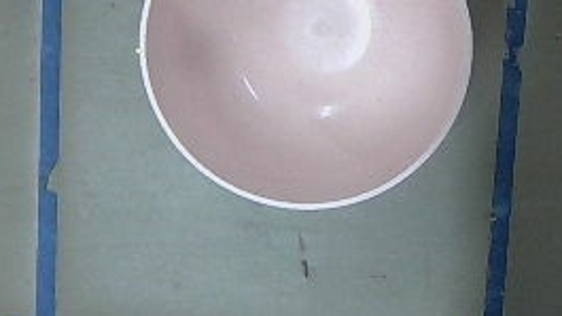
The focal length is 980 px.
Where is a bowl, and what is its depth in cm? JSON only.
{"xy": [304, 49], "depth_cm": 50.3}
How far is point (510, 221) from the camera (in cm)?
52.0
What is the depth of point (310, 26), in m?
0.502
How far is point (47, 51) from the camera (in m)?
0.509
